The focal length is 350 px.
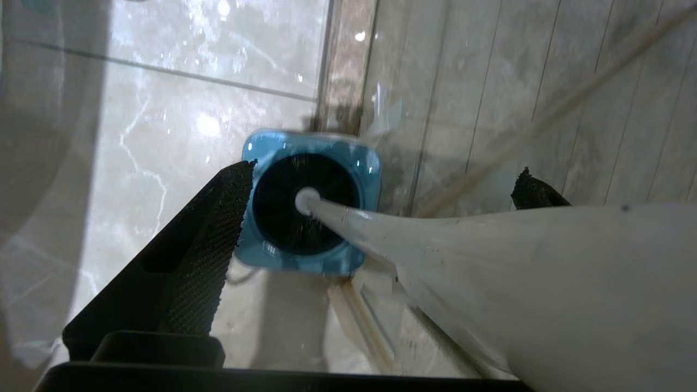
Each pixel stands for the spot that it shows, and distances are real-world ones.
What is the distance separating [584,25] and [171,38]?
1.814ft

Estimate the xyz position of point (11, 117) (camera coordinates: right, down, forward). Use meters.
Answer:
(-0.351, -0.082, 0.359)

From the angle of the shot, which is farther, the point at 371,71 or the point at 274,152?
the point at 371,71

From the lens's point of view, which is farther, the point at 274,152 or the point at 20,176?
the point at 20,176

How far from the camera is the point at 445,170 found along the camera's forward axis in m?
0.477

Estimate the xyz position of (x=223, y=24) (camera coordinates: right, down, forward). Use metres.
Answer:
(-0.144, -0.195, 0.394)

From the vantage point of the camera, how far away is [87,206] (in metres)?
0.384

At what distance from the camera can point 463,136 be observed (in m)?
0.477

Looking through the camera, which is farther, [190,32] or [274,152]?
[190,32]

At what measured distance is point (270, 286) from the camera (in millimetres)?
457

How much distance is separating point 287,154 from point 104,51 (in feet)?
0.907

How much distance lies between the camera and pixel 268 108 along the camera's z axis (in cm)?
41.6

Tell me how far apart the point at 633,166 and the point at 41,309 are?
2.664ft

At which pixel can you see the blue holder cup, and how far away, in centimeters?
(291, 260), 26.7 centimeters

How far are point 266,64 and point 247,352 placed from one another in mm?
367

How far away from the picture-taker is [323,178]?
0.869 ft

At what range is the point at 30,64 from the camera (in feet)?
1.170

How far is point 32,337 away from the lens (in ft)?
1.276
